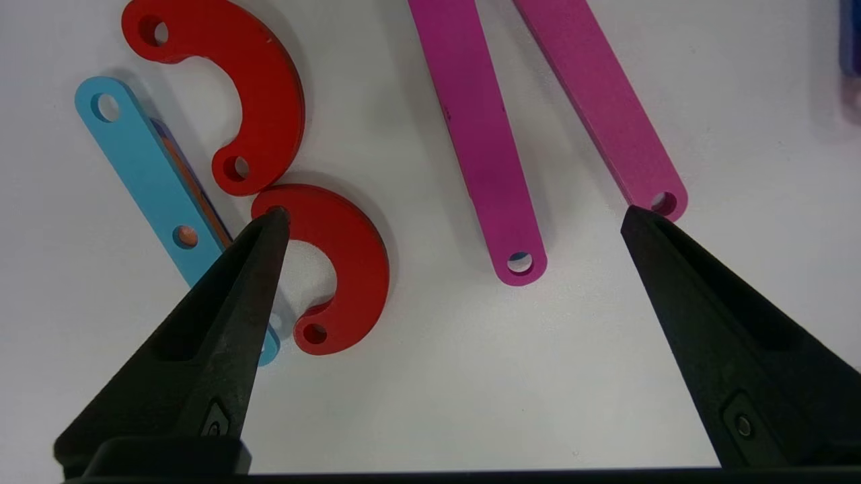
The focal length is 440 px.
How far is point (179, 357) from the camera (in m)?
0.076
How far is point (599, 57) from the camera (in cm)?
14.0
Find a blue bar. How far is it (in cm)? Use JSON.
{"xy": [144, 167], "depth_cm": 15.2}
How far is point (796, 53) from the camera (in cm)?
14.3
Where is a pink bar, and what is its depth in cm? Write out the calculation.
Pixel: (599, 101)
Endpoints: (580, 118), (633, 88)
Apparent size = √((633 - 580)² + (118 - 88)²) = 61 px
True size ≈ 1.9 cm
Depth = focal length · true size / apparent size = 440 · 1.9 / 61 = 13.7 cm
